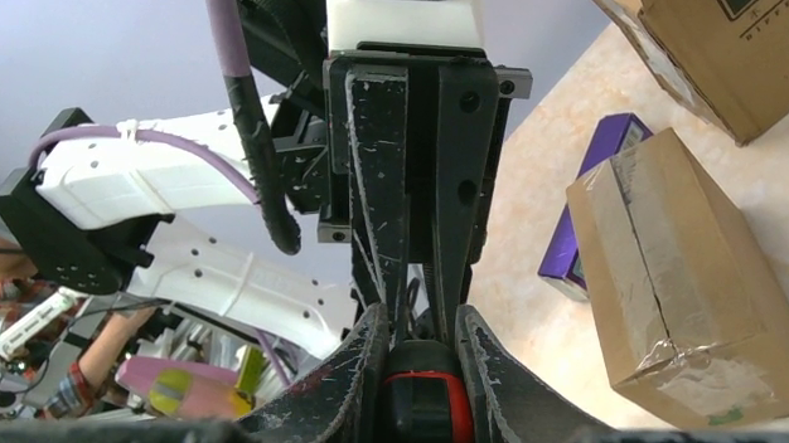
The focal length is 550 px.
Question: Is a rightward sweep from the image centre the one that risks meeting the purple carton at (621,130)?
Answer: Yes.

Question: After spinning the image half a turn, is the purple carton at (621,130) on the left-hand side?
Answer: Yes.

